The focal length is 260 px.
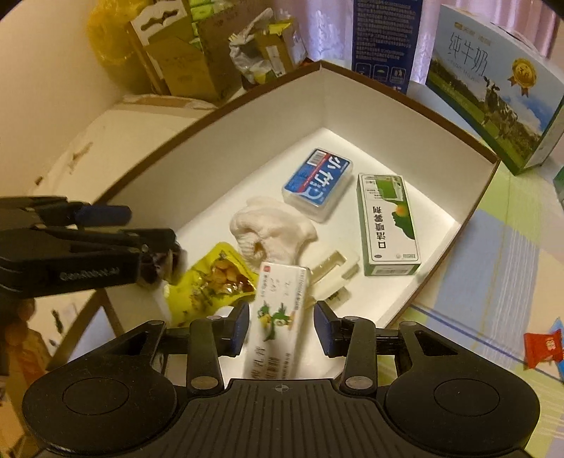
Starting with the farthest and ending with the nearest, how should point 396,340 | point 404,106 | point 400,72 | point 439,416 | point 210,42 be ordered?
point 210,42 → point 400,72 → point 404,106 → point 396,340 → point 439,416

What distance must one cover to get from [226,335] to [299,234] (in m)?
0.182

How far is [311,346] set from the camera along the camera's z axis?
240 mm

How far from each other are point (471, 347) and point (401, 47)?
1.264ft

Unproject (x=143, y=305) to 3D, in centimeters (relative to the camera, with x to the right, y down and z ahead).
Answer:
(-14.2, 6.5, 24.3)

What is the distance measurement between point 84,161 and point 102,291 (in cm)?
113.5

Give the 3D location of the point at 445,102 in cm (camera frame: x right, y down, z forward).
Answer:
(32.6, -28.0, 39.4)

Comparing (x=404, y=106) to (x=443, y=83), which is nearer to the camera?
(x=404, y=106)

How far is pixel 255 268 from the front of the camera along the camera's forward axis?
271 millimetres

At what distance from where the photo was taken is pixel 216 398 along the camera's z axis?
0.170ft

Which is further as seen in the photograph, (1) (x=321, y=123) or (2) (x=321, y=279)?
(1) (x=321, y=123)

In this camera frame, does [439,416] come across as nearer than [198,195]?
Yes

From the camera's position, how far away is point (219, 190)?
32.3cm

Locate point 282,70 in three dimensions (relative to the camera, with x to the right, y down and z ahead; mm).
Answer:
(6, -644, 834)

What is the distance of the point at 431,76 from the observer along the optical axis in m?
0.390

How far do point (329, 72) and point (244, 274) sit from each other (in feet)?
0.883

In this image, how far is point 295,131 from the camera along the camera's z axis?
1.123 feet

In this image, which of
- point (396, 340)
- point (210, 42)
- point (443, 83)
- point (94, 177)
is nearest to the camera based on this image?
point (396, 340)

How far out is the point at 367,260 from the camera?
25.0 cm

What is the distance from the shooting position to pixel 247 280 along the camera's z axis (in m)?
0.268

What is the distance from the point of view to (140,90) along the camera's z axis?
1.120 metres

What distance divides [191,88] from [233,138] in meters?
0.891

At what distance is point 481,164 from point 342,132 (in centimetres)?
20.4
